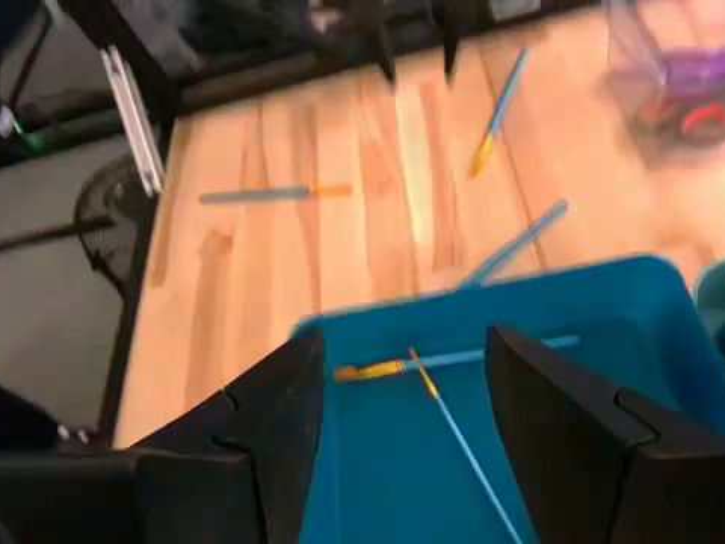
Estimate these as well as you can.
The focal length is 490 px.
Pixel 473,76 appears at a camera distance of 0.514m.
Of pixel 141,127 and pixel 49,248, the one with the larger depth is pixel 49,248.
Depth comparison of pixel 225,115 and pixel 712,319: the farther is pixel 225,115.
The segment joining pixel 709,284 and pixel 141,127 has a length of 0.553m.
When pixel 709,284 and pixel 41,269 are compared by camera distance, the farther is pixel 41,269.
